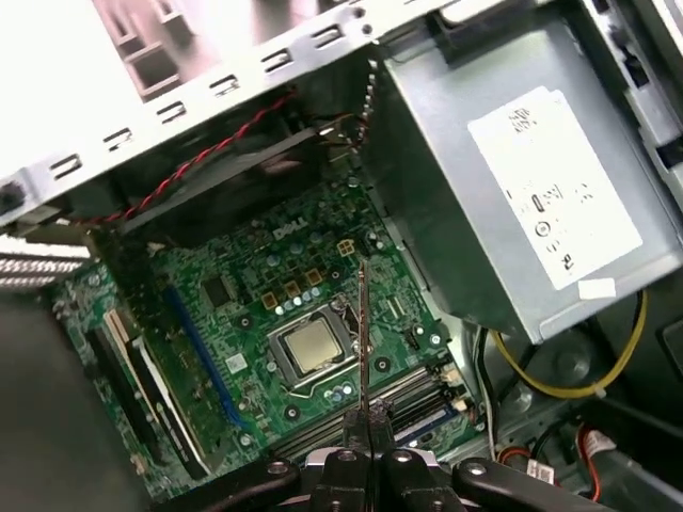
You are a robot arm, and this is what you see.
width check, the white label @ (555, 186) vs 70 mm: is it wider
No.
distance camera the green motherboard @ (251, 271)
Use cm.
31.4 cm.
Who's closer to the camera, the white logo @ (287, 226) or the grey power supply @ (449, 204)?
The grey power supply.
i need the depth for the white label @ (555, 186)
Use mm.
176 mm.
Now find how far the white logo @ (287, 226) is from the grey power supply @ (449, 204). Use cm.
15.5 cm.
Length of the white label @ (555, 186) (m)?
0.078 m.
